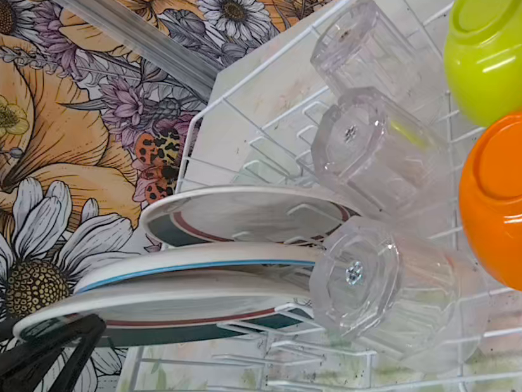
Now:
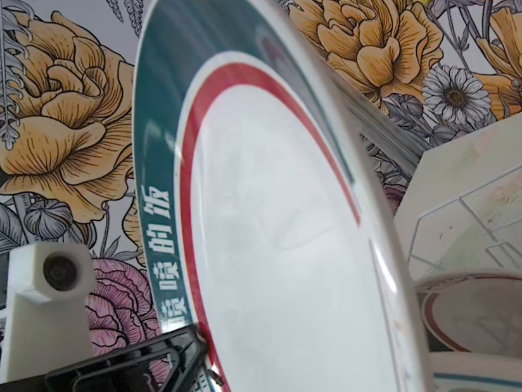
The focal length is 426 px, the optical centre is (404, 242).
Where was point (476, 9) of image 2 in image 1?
out of view
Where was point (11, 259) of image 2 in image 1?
out of view
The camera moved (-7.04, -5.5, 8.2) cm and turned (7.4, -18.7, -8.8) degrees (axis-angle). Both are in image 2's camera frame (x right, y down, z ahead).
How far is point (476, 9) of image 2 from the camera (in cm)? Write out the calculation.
In image 1: out of view, so can't triangulate
Depth by eye ≈ 55.0 cm
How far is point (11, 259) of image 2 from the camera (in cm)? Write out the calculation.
In image 1: out of view, so can't triangulate
Depth by eye ≈ 23.3 cm
